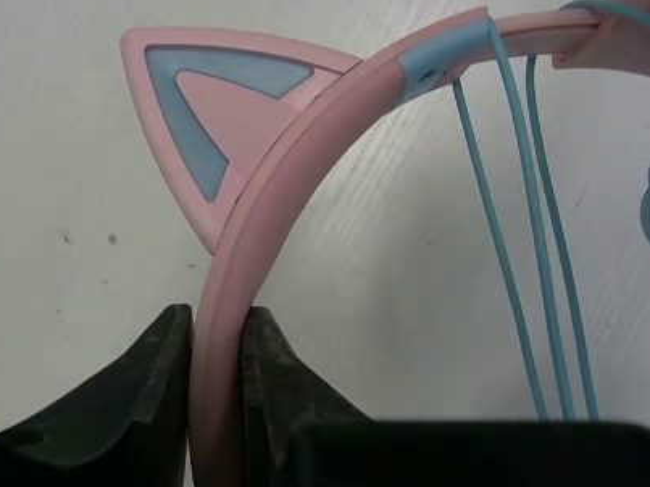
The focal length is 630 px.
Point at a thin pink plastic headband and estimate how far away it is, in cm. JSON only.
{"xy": [286, 166], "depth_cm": 12.9}
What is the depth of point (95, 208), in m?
0.352
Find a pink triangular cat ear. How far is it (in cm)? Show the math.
Pixel: (207, 100)
Endpoints: (126, 34), (269, 144)
Apparent size = sqrt((269 - 126)^2 + (144 - 34)^2) = 180 px
Physical size ≈ 3.9 cm
Distance = focal length * physical size / apparent size = 630 * 3.9 / 180 = 13.7 cm
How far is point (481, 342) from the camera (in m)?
0.331
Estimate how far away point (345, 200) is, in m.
0.339
